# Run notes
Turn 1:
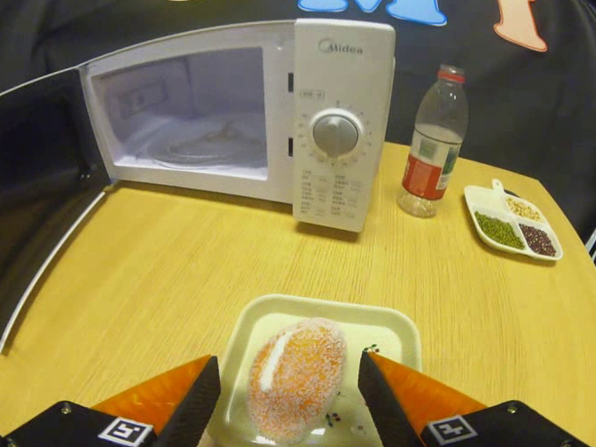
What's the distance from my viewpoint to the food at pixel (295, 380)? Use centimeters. about 14.6 centimeters
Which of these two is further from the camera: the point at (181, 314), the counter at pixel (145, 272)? the counter at pixel (145, 272)
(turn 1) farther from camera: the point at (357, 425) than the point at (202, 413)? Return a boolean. true
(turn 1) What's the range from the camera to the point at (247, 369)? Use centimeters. about 19.1 centimeters
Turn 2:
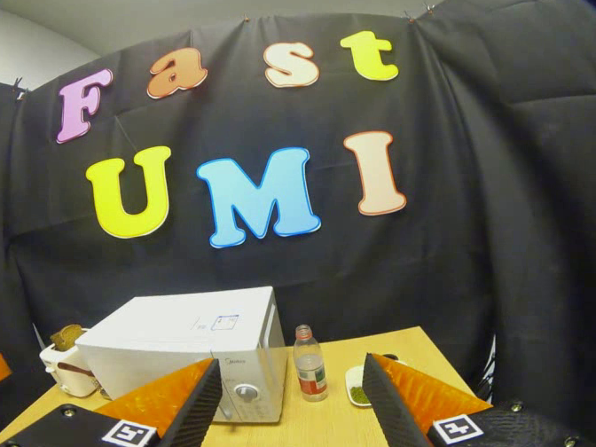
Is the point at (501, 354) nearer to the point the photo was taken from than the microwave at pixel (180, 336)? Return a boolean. false
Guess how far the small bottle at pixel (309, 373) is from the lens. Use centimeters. about 49.4 centimeters
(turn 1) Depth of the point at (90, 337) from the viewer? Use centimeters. about 19.9 centimeters
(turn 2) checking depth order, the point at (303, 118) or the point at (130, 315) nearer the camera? the point at (130, 315)
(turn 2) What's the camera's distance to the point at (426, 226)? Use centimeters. about 85.6 centimeters
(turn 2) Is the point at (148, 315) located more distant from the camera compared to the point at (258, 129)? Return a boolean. false
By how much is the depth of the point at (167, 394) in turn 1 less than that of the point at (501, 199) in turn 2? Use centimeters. 64.2 centimeters
